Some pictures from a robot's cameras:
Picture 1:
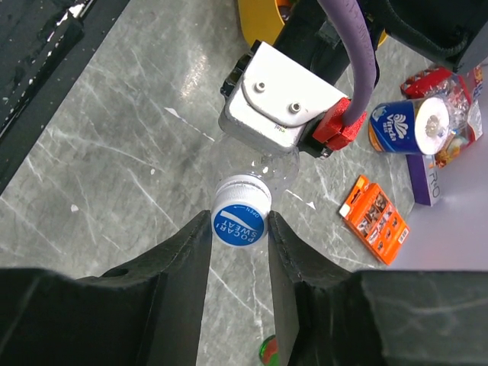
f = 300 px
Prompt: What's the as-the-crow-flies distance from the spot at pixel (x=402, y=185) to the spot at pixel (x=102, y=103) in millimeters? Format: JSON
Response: {"answer_mm": 628}

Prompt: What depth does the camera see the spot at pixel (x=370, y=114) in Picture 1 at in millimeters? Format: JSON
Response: {"answer_mm": 605}

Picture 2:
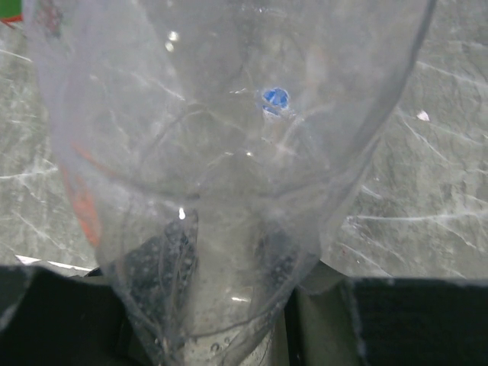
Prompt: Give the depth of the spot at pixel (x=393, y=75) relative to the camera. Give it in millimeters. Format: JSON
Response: {"answer_mm": 265}

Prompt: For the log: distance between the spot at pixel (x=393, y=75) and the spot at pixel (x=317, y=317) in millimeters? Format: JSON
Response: {"answer_mm": 276}

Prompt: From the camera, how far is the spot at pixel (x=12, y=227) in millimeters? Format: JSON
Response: {"answer_mm": 295}

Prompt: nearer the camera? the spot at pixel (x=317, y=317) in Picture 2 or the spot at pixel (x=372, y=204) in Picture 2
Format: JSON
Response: {"answer": "spot at pixel (x=317, y=317) in Picture 2"}

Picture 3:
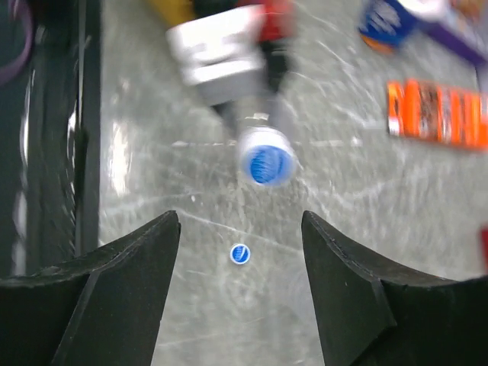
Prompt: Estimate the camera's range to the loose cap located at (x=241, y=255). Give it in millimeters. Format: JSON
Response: {"answer_mm": 441}

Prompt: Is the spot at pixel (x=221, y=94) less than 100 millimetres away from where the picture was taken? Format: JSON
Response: {"answer": false}

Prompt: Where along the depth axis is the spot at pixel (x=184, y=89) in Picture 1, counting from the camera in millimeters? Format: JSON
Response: {"answer_mm": 422}

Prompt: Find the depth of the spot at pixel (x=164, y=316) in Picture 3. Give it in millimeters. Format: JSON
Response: {"answer_mm": 421}

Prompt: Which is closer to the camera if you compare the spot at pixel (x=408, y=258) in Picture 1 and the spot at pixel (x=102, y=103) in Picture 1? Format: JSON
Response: {"answer": "spot at pixel (x=102, y=103) in Picture 1"}

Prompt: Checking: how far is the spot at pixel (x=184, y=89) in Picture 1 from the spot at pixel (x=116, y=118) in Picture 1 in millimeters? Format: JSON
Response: {"answer_mm": 100}

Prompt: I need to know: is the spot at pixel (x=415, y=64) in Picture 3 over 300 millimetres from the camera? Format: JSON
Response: {"answer": true}

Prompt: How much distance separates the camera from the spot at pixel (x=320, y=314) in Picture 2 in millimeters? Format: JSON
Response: {"answer_mm": 46}

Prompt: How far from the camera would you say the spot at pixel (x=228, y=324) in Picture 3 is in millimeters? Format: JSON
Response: {"answer_mm": 435}

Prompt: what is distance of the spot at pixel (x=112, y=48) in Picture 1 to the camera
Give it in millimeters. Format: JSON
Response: {"answer_mm": 373}

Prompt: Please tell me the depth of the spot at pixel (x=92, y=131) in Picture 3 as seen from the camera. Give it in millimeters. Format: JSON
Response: {"answer_mm": 445}

